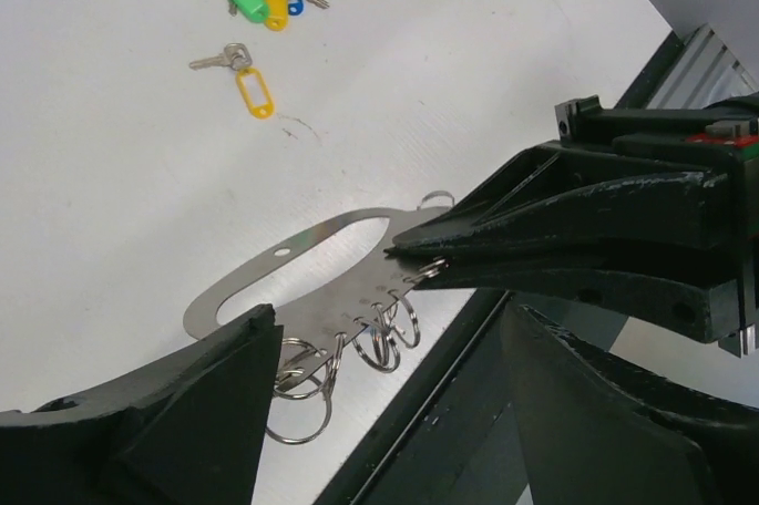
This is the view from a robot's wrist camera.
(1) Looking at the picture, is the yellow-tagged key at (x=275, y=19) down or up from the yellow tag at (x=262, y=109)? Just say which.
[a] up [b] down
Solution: a
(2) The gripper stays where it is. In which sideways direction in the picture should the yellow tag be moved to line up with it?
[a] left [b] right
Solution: b
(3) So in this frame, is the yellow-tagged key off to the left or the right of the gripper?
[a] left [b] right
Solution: a
